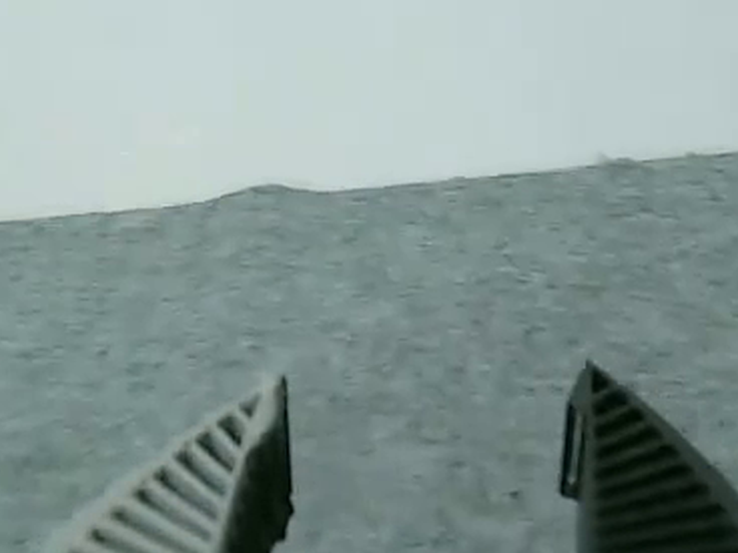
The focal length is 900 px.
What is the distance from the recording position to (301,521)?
30.8cm

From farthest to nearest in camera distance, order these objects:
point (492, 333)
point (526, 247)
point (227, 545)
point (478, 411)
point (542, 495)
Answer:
point (526, 247) → point (492, 333) → point (478, 411) → point (542, 495) → point (227, 545)

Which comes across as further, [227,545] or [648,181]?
[648,181]

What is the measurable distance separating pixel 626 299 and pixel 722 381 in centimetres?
6.0

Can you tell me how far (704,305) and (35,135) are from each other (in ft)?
1.12

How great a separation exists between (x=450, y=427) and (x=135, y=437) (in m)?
0.12

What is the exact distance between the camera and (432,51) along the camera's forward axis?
0.45 meters

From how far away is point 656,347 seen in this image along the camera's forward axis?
358 millimetres

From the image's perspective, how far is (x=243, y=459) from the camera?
10.8 centimetres

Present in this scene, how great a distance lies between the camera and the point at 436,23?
0.44 m

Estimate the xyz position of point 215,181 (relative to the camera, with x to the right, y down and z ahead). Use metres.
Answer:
(-0.083, -0.052, 0.490)

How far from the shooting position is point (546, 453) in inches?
12.54

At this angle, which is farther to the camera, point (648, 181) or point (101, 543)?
point (648, 181)

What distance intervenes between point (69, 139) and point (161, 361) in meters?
0.16

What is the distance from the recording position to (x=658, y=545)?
9.0 cm

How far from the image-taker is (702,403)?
32.9 centimetres

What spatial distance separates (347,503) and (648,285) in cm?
16.9

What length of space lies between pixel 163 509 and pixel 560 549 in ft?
0.69

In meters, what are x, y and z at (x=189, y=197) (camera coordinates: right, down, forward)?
(-0.098, -0.043, 0.495)

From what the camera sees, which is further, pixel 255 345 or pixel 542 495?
pixel 255 345

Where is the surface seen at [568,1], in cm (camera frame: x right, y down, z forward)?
(9.7, -13.3, 43.2)

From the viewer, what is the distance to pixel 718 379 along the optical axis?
339 mm

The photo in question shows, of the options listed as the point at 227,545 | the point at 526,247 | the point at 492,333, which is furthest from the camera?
the point at 526,247
